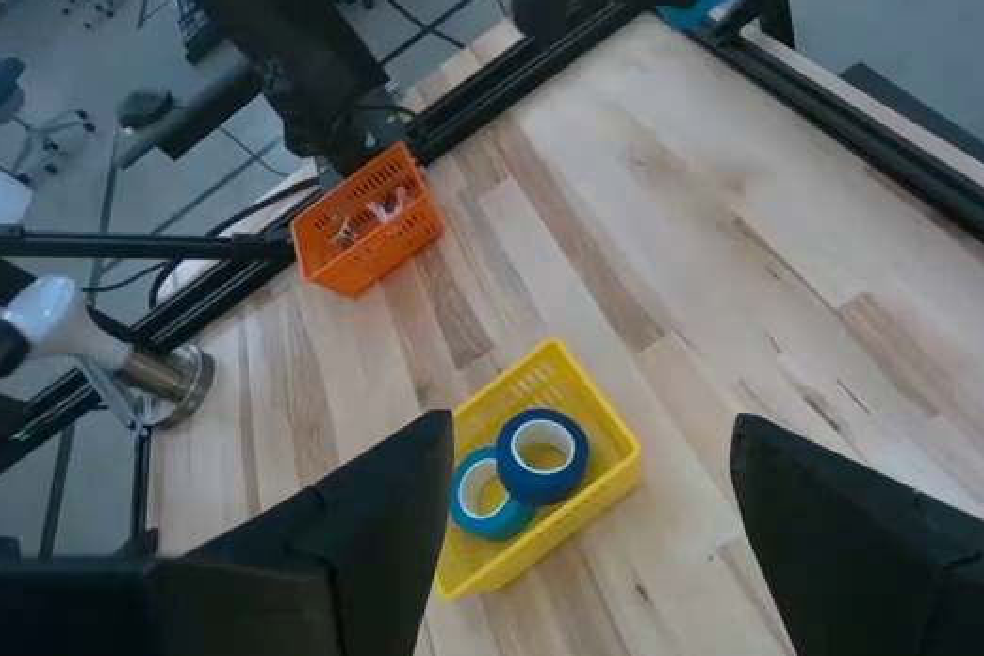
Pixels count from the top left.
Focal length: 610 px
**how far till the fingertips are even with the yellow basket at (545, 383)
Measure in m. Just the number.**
0.308

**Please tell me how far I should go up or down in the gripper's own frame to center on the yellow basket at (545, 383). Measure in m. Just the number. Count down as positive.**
0.135

